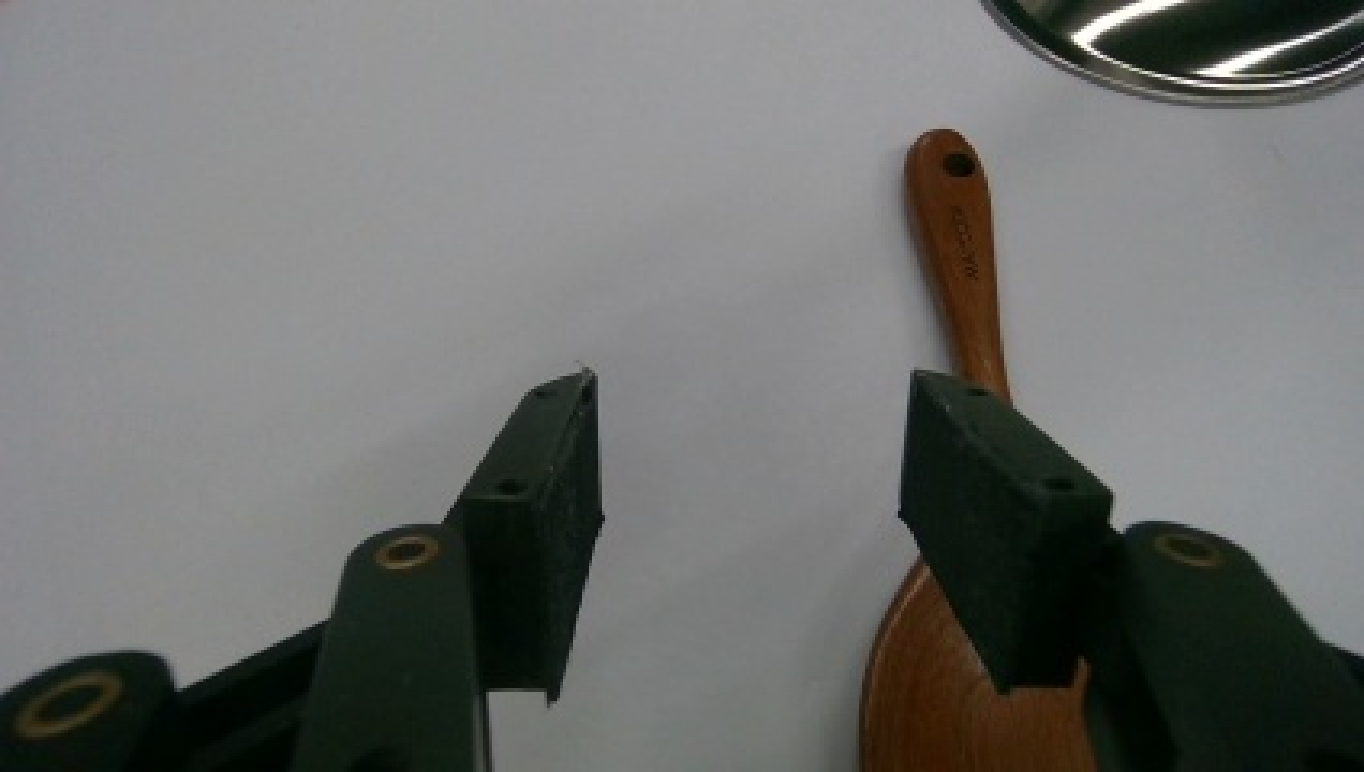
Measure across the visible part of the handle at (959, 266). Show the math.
Physical size ≈ 1.6 cm
Edge pixels: (928, 270), (992, 263)
Size in pixels = √((992 - 928)² + (270 - 263)²) = 64 px
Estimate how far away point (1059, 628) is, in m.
0.07
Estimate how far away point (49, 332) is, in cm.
21.8
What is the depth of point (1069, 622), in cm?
7.3
